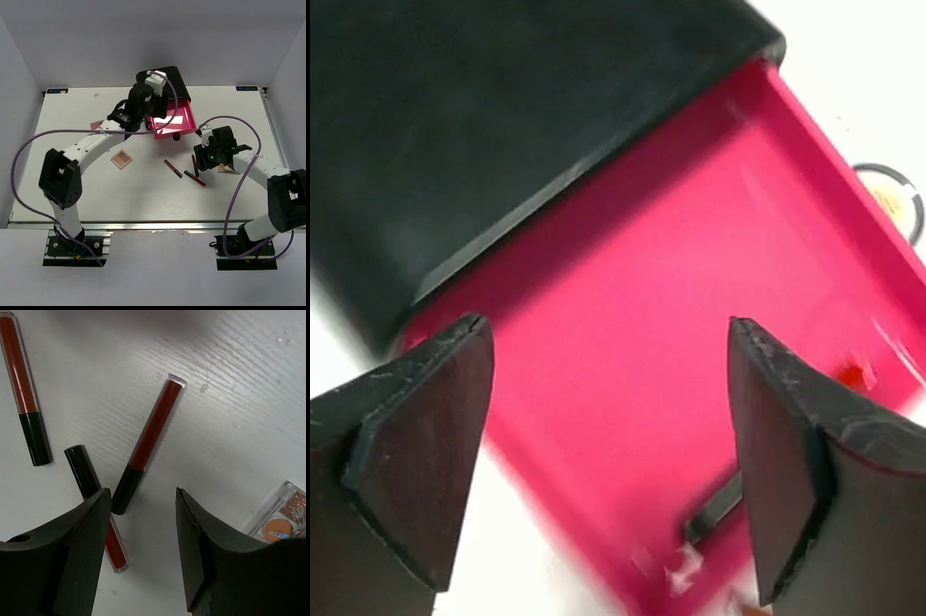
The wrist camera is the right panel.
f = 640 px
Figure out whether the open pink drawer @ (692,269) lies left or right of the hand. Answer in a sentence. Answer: Measured against the claw, the open pink drawer @ (692,269) lies right.
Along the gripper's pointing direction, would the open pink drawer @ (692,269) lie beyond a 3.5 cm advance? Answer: Yes
